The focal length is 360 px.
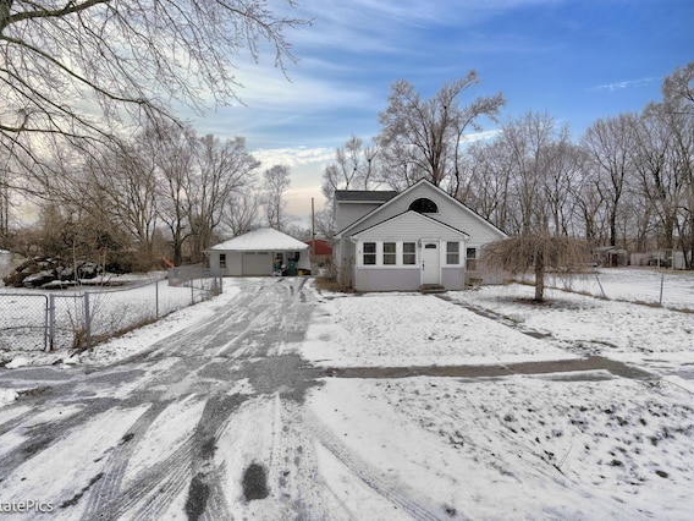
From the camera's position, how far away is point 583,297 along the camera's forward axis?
13.9m

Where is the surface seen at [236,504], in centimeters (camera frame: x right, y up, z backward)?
(-79, -174, -254)

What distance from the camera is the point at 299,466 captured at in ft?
9.95

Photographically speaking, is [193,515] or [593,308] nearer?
[193,515]

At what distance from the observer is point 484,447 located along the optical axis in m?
3.42

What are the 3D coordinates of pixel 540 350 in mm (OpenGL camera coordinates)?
(3582, -1664, -6756)

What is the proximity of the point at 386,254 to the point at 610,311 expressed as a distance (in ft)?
28.2

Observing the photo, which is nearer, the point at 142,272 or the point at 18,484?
the point at 18,484

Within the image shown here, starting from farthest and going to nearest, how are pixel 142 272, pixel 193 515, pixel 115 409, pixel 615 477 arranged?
pixel 142 272 > pixel 115 409 > pixel 615 477 > pixel 193 515

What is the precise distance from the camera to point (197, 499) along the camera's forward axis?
258 cm

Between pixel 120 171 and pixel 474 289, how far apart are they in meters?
15.5

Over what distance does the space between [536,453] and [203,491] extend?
2957mm

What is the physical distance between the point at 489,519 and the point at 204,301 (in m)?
12.8

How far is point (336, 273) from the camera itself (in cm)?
2116

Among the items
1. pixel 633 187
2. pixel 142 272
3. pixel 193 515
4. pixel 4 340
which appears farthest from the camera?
pixel 633 187

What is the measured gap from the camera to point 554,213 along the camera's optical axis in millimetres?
43555

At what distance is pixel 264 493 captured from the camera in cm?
268

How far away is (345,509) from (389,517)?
31 centimetres

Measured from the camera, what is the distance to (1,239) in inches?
653

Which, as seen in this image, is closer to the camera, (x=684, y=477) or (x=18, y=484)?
(x=18, y=484)

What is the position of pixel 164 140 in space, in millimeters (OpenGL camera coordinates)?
(-2823, 1858, -5462)

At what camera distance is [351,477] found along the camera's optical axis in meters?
2.90

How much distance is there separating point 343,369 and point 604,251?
148 feet
